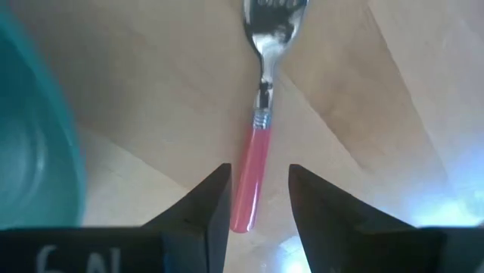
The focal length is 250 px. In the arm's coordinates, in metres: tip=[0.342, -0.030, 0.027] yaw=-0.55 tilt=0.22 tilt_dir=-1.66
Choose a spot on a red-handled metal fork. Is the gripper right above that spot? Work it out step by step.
Red-handled metal fork: pixel (258, 120)
Where the gripper would land: (253, 136)
Offset right in the image ≈ 0.002 m
Offset up in the image ≈ 0.010 m
Image right, in the arm's axes = (cos(yaw), sin(yaw)) = (cos(-0.55), sin(-0.55)) = (0.853, -0.523)
Image up, in the arm's axes = (-sin(yaw), cos(yaw)) = (0.523, 0.853)
Move = offset right * image right + offset up * image up = 0.002 * (0.853, -0.523) + 0.010 * (0.523, 0.853) = (0.007, 0.007) m
Target = tip + move = (0.342, -0.030) + (0.007, 0.007) = (0.349, -0.023) m
Length of the move = sqrt(0.007^2 + 0.007^2) = 0.010 m
Lined up (within 0.02 m)? 0.010 < 0.02, so yes
